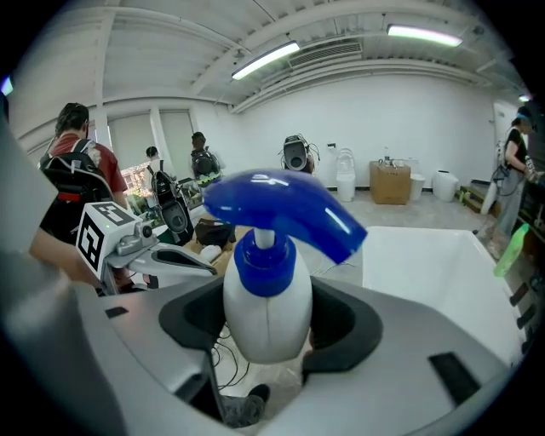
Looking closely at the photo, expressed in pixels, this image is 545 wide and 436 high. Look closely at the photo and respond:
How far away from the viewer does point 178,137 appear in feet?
6.766

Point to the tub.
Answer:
[443,281]

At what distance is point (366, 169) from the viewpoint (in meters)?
2.381

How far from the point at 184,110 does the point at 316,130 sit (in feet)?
9.742

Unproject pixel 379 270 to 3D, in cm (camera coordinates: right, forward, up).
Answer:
(47.8, 44.0, -24.5)

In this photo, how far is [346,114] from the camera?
2.071 metres

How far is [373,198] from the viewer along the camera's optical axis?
82.28 inches

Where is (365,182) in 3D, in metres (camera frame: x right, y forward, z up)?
(2.183, 2.518, 0.731)

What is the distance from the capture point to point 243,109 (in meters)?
2.836

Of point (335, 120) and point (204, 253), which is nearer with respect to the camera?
point (204, 253)

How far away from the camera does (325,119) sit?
91.59 inches

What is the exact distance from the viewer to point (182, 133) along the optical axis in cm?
212.5

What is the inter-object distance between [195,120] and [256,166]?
2083 millimetres

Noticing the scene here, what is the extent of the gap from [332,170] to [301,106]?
167.6 cm

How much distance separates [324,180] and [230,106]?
10.297 feet

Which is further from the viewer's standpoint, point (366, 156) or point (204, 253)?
point (366, 156)

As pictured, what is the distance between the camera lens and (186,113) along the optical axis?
2.099 meters

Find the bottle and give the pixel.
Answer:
(266,315)

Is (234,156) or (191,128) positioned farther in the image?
(234,156)
